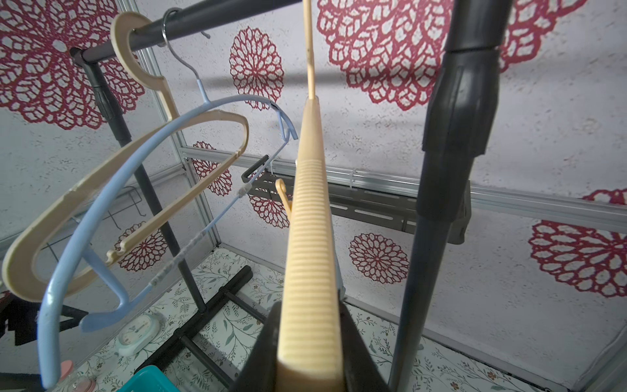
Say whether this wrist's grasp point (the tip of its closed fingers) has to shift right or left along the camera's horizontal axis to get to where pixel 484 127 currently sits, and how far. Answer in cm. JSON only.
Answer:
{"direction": "right", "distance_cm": 8.6}

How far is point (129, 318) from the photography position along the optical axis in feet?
2.568

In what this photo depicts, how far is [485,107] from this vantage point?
0.105 m

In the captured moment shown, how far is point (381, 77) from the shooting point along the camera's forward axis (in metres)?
0.408

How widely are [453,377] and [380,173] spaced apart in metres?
0.485

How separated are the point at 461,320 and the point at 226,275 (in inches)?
30.69

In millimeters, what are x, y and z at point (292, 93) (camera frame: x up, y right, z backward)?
(215, -43, -514)

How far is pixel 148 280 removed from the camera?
2.705ft

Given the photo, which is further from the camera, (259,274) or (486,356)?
(259,274)

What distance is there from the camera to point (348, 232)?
63.6 cm

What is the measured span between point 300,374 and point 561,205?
490 millimetres

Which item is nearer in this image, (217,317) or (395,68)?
(395,68)

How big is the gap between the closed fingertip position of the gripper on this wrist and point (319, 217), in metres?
0.040

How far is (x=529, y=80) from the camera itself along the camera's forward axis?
318 millimetres

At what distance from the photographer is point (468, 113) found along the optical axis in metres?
0.107

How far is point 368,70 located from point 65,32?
76.3 cm

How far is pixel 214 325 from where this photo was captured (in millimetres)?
690

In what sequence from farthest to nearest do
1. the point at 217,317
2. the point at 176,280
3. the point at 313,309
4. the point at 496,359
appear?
the point at 176,280
the point at 217,317
the point at 496,359
the point at 313,309

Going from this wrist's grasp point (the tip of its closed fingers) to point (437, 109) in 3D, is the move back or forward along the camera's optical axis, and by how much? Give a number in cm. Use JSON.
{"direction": "forward", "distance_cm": 1.9}

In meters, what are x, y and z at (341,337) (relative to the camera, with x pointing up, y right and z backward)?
(-0.046, 0.010, -0.074)

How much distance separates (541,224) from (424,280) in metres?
0.395

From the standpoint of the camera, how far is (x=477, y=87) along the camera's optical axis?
0.103 meters

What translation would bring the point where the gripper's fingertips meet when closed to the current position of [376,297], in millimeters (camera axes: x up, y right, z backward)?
(-260, 205, -598)

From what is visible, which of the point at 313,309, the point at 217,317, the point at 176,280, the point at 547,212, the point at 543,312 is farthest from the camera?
the point at 176,280

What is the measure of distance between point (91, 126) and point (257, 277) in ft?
2.196

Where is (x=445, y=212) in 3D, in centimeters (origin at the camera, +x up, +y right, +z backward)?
(-1.2, 8.5, -13.9)
